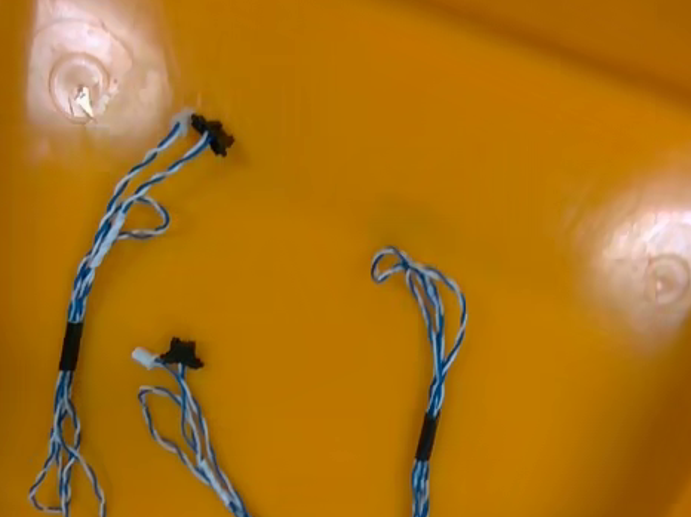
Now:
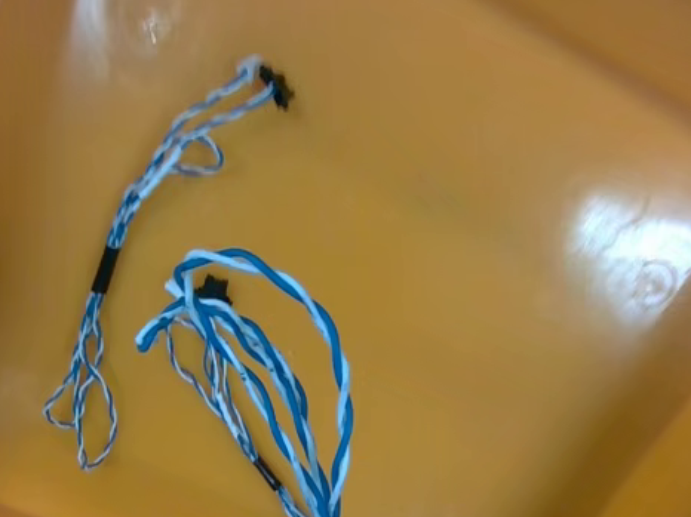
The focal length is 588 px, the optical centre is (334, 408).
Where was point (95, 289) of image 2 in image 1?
[63, 368]
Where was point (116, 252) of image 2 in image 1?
[79, 327]
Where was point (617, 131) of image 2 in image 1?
[591, 121]
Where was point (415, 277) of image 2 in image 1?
[393, 311]
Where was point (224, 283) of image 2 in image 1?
[192, 345]
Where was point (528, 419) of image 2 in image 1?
[546, 450]
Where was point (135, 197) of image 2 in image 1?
[88, 269]
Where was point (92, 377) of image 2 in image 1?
[73, 458]
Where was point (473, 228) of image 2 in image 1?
[448, 250]
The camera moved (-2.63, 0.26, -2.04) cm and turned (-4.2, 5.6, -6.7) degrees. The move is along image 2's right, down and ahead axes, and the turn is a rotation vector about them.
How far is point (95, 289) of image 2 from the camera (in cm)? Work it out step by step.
In image 1: (63, 368)
Lens distortion: small
Without the rotation = (63, 368) rotated by (4.2, -5.6, 6.7) degrees = (-4, 284)
Disparity in x = -4 - 95 = -99 px
Pixels from centre = -4 - 334 = -338 px
Depth = (focal length · move right - pixels from centre · move ahead) / disparity = (588 · (-2.63) - (-338) · (-2.04)) / (-99) = (-1546.44 - 689.52) / (-99) = -2235.96 / (-99) = 22.6 cm
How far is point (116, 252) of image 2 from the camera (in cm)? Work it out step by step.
In image 1: (79, 327)
Lens distortion: small
Without the rotation = (79, 327) rotated by (4.2, -5.6, 6.7) degrees = (18, 243)
Disparity in x = 18 - 116 = -98 px
Pixels from centre = 18 - 334 = -316 px
Depth = (focal length · move right - pixels from centre · move ahead) / disparity = (588 · (-2.63) - (-316) · (-2.04)) / (-98) = (-1546.44 - 644.64) / (-98) = -2191.08 / (-98) = 22.4 cm
